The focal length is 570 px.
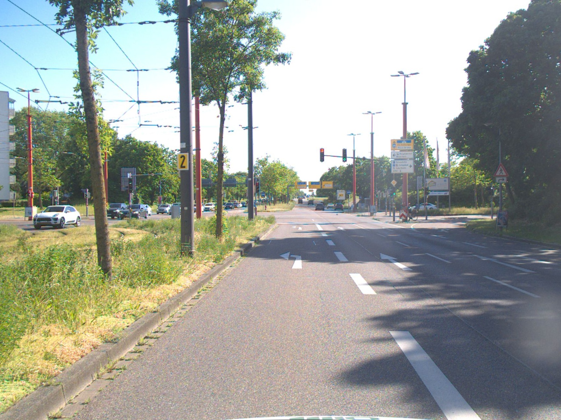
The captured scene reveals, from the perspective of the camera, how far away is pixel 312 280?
1177 centimetres

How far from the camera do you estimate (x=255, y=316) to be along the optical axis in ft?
25.6

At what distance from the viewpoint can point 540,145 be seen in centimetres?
2752

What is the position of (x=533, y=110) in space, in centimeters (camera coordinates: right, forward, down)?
(1223, 2689, -459)

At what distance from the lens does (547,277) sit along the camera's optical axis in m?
12.6

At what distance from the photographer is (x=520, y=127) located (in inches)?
1082

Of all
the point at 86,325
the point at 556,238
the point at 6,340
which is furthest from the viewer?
the point at 556,238

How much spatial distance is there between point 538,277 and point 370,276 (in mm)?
3893

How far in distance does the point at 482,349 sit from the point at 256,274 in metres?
7.03

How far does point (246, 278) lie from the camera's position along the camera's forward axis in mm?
11876

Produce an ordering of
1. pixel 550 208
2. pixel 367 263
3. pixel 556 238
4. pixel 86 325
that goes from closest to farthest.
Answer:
1. pixel 86 325
2. pixel 367 263
3. pixel 556 238
4. pixel 550 208

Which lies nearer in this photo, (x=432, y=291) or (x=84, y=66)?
(x=84, y=66)

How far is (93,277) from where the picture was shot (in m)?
7.84

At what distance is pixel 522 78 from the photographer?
98.0 ft

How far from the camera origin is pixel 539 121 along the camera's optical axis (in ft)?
96.1

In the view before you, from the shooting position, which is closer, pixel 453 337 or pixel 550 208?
pixel 453 337

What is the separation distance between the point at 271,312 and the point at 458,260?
965 cm

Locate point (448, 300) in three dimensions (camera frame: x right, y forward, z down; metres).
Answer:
(2.85, 9.48, 1.46)

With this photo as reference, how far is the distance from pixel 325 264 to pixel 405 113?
3777 cm

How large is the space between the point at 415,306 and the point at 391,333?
1941 mm

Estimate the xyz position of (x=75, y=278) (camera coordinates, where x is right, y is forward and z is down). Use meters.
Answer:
(-2.71, 7.62, 0.87)

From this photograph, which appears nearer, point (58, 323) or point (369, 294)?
point (58, 323)

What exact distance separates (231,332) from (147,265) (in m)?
2.98
